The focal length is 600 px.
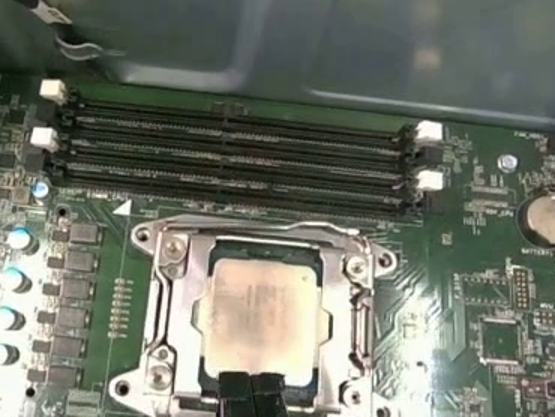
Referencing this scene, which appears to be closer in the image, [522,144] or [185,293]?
[185,293]

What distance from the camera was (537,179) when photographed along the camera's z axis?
0.26 m

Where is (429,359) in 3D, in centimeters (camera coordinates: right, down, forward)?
(5.6, 5.6, 23.2)

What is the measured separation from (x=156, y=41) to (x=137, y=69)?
0.02 metres

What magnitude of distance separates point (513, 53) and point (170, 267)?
14.3 centimetres

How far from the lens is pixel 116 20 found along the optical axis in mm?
205

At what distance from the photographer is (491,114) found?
0.840 ft

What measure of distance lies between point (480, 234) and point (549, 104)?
5.9 cm

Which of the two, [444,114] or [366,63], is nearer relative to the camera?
[366,63]

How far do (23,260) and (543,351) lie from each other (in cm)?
20.0

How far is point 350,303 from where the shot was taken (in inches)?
8.92

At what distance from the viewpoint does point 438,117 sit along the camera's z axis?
0.847 feet

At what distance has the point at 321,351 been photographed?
0.717ft

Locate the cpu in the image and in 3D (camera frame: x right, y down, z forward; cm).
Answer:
(260,315), at (-0.7, 3.8, 21.7)

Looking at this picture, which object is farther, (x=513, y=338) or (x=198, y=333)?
(x=513, y=338)

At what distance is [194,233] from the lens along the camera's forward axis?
225 millimetres

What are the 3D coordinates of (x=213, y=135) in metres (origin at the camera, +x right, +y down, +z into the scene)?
(-0.026, -0.029, 0.237)

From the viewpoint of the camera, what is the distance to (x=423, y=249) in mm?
243
